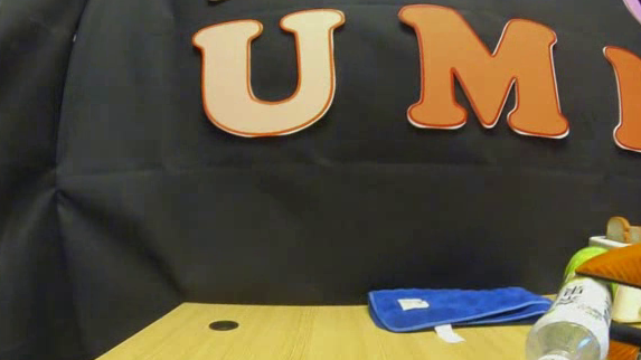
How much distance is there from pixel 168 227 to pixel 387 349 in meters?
0.50

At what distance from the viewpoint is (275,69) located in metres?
0.67

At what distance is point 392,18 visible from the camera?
0.66m

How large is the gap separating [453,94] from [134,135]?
63.7cm

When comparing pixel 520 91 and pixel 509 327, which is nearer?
pixel 509 327

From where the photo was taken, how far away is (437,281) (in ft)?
2.19

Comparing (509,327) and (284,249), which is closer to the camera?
(509,327)

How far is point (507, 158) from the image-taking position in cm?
64.5

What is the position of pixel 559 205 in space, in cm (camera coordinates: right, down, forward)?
(50.7, 3.2, 63.4)

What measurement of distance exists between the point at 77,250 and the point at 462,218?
2.578 ft

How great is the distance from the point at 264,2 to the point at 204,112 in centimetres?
30.1

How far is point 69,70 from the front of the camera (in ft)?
2.02

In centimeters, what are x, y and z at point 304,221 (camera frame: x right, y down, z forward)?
(-3.0, 9.0, 67.5)

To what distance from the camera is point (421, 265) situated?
0.67 metres

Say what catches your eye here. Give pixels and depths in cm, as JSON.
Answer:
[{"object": "blue cloth", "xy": [455, 306], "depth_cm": 59.4}]

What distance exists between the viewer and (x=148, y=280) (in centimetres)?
66.6

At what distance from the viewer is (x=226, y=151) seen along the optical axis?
67.5 centimetres
